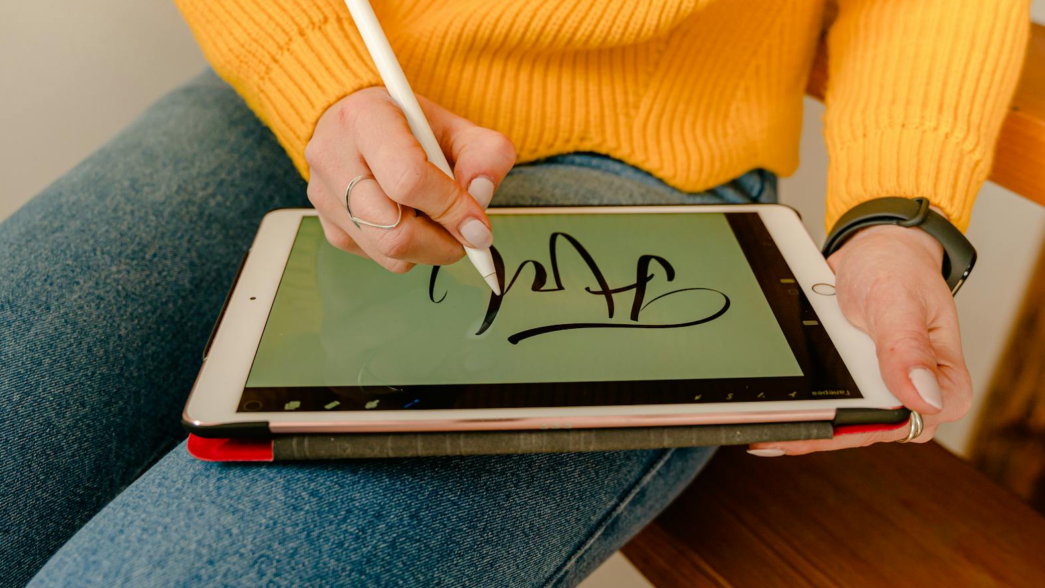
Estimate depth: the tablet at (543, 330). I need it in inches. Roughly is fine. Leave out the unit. 15
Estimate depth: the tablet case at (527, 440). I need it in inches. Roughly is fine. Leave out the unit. 13
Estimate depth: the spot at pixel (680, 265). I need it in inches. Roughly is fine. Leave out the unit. 17
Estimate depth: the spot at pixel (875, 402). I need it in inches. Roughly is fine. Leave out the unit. 14
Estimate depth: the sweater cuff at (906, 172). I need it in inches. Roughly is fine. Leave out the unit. 18
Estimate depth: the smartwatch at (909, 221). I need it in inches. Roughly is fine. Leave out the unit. 17
